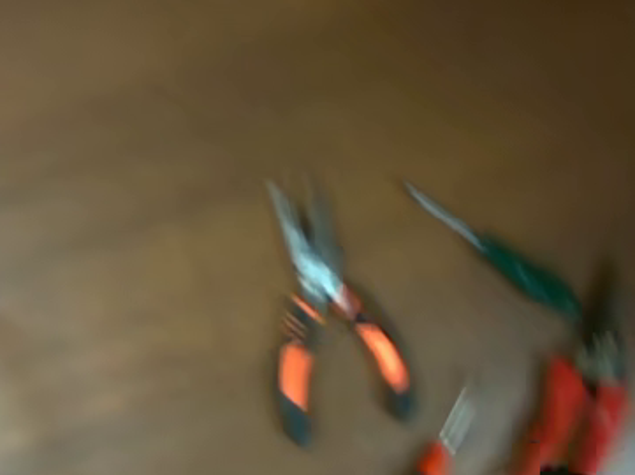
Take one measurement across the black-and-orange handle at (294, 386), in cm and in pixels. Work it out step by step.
Actual size ≈ 8.6 cm
Edge pixels: (289, 435), (304, 301)
Apparent size = √((304 − 289)² + (435 − 301)²) = 135 px
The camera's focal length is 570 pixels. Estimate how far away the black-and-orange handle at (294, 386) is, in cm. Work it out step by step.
Distance from the camera = focal length × actual size / apparent size = 570 × 8.6 / 135 = 36.3 cm
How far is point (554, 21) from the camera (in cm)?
39.2
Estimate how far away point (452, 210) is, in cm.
37.8
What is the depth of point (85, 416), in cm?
36.2
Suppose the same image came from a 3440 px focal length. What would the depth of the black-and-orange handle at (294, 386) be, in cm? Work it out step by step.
Distance from the camera = focal length × actual size / apparent size = 3440 × 8.6 / 135 = 219.1 cm
